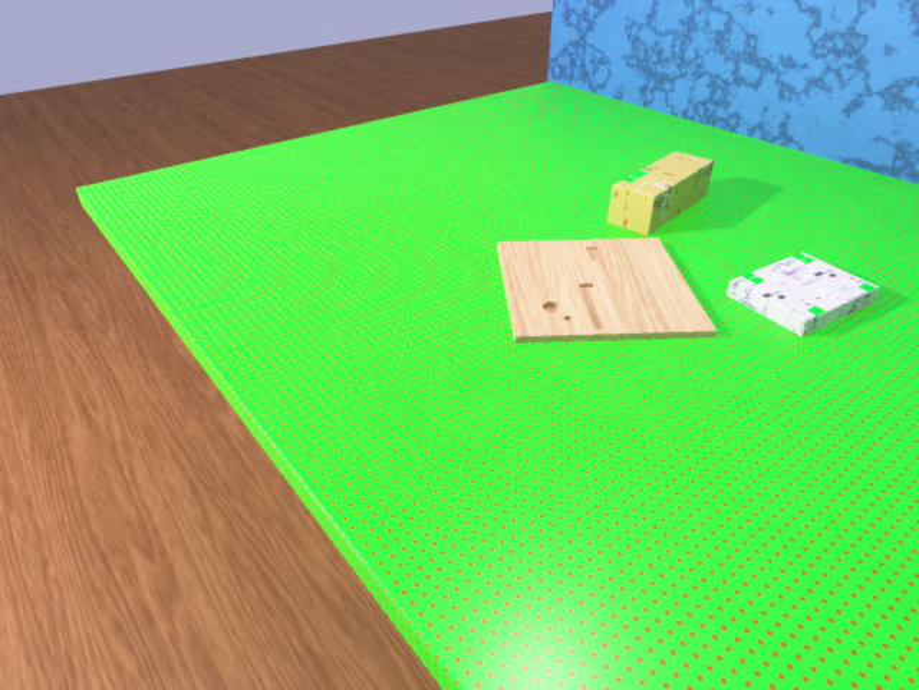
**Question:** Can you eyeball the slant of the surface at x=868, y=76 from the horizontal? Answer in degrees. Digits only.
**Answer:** 90

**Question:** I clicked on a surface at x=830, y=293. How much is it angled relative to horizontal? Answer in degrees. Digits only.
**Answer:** 0

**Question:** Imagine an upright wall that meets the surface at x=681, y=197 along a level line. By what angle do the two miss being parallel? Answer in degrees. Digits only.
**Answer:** 0

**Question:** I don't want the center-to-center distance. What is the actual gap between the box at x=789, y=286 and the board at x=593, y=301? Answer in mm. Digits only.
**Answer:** 39

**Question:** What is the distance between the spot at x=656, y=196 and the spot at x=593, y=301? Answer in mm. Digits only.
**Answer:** 196

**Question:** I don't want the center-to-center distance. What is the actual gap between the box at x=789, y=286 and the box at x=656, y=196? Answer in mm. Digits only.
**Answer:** 148

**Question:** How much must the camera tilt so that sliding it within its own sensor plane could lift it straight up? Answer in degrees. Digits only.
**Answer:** 36

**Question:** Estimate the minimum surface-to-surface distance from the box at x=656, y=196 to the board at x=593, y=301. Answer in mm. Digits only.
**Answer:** 21

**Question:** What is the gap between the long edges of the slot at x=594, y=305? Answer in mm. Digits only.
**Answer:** 16

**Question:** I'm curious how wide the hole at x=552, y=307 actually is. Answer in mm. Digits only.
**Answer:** 21

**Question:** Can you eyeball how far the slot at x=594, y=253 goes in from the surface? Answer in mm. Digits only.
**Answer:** 3

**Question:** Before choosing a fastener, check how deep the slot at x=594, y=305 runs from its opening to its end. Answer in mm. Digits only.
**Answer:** 5

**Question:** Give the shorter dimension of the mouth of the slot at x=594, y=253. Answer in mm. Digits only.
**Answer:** 14

